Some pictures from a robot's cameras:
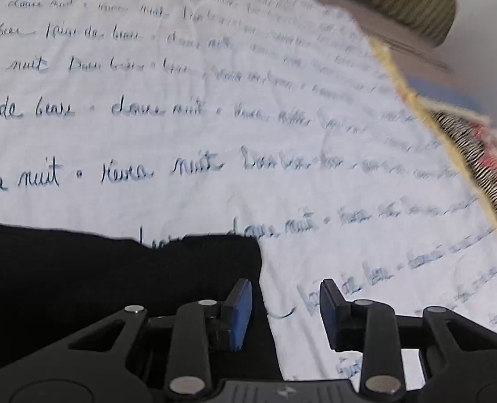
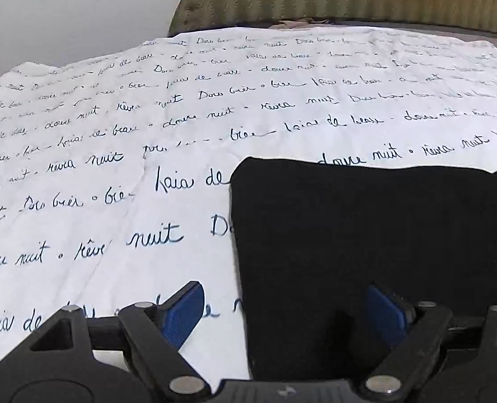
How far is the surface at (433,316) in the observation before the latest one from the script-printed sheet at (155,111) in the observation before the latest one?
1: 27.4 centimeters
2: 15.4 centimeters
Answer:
1: 27.4 centimeters
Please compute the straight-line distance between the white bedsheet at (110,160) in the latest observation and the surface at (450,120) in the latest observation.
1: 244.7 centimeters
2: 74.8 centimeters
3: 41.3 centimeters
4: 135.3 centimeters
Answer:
3: 41.3 centimeters
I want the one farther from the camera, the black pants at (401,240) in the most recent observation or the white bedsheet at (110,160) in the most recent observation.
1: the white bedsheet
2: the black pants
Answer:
1: the white bedsheet
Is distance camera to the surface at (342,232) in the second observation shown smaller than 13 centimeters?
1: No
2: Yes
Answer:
1: No
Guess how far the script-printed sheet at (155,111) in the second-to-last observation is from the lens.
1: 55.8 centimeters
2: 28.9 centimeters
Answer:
2: 28.9 centimeters
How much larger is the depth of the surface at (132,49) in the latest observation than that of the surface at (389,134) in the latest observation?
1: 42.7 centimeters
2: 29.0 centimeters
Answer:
2: 29.0 centimeters
